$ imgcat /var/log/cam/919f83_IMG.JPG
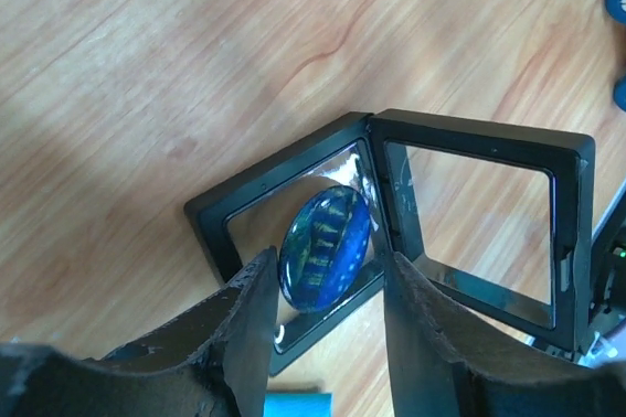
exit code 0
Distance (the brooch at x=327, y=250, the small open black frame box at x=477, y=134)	57 mm
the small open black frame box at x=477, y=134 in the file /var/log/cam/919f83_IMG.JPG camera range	128 mm
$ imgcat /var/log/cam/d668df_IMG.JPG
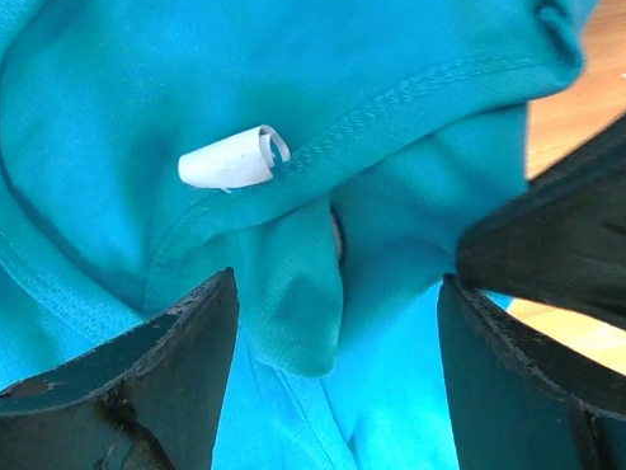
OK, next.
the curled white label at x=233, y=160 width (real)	13 mm
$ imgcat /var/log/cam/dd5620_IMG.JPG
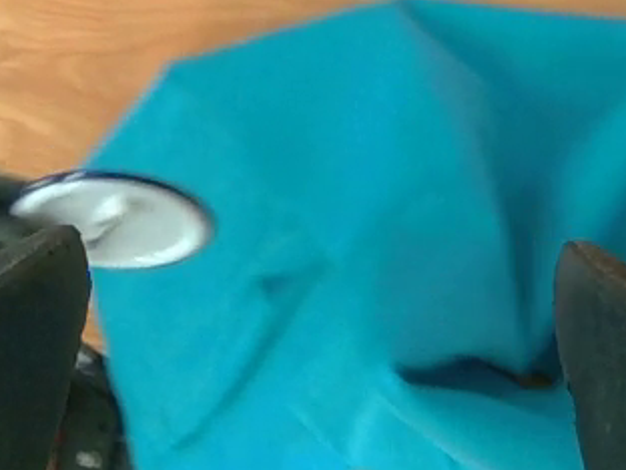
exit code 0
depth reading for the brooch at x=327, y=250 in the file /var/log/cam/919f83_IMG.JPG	150 mm
